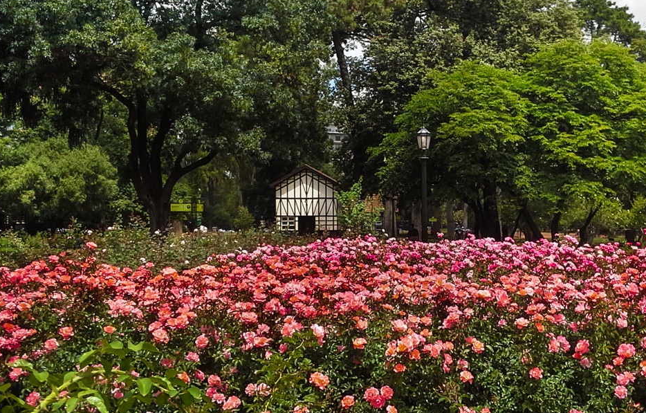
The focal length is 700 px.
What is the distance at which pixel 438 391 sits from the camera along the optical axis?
10.8ft

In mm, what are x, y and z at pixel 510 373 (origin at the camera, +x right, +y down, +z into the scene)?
(954, 847, 3513)

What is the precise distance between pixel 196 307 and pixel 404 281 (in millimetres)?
1520

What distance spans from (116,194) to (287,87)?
1997cm

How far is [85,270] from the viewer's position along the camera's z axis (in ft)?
17.7

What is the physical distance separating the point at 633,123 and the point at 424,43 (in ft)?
28.6

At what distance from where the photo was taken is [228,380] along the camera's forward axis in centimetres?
338

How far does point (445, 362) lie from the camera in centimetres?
333

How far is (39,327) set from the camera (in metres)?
3.90

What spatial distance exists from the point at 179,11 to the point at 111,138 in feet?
66.0

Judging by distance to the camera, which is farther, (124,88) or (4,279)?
(124,88)

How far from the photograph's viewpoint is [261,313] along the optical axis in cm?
400

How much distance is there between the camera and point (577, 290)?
494 centimetres

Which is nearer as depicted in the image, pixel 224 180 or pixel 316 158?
pixel 316 158

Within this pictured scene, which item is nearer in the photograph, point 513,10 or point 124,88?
point 124,88

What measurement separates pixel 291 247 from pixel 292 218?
17.7m

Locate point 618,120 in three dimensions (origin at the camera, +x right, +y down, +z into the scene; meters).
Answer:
(9.07, -2.65, 21.06)

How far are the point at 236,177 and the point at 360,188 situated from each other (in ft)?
89.7

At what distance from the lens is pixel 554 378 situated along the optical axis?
3445 millimetres

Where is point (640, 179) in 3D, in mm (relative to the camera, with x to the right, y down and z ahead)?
(9268, -786, 20004)

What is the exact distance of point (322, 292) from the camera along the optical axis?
15.1 ft

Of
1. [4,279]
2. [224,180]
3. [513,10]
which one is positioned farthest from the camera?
[224,180]

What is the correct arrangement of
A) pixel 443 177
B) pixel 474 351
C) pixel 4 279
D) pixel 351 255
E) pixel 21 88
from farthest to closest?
pixel 443 177, pixel 21 88, pixel 351 255, pixel 4 279, pixel 474 351
